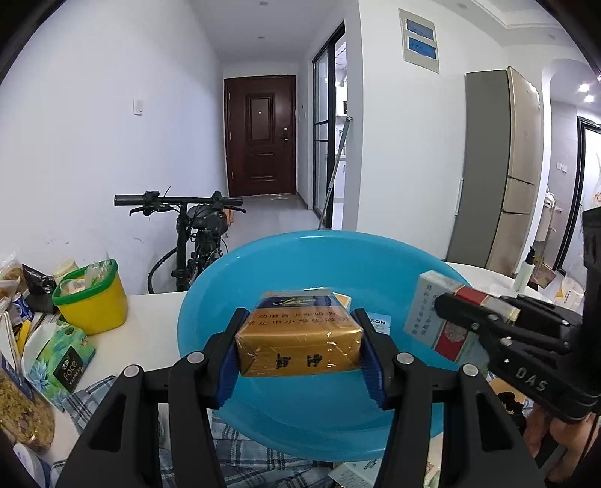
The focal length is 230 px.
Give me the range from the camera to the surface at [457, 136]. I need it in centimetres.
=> about 129.1 cm
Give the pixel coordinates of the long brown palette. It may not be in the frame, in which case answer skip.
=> skip
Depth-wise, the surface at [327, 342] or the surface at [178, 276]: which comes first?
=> the surface at [327, 342]
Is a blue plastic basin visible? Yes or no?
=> yes
